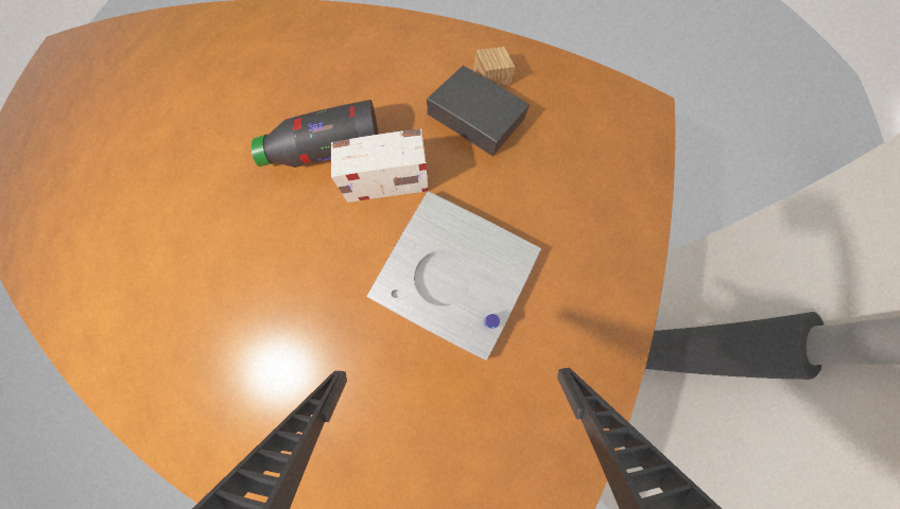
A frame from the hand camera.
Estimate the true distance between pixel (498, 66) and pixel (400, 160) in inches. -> ~6 inches
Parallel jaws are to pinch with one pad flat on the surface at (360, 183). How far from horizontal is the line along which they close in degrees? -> ~0 degrees
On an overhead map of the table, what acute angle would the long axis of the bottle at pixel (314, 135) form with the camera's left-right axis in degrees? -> ~11 degrees
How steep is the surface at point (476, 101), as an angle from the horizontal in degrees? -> ~0 degrees
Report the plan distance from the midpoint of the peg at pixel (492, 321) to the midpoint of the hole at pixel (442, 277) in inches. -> ~2 inches
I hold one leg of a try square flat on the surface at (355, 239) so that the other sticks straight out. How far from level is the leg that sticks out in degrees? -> ~90 degrees
